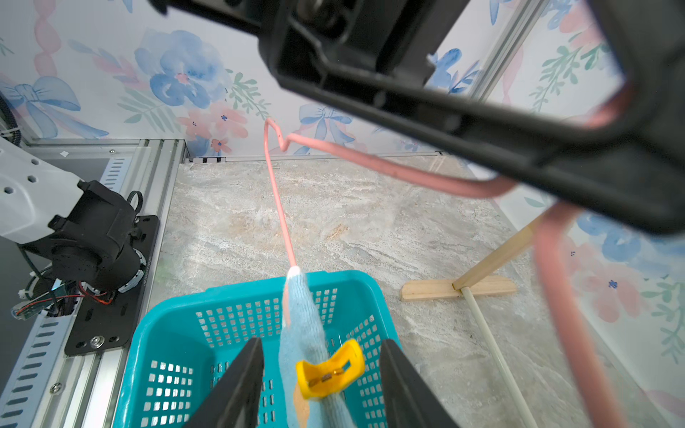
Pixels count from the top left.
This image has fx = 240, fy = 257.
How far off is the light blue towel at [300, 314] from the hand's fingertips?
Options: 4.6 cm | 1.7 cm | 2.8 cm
4.6 cm
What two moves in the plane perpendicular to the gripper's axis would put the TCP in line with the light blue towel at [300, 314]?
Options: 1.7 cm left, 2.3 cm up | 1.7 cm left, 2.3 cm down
1.7 cm left, 2.3 cm down
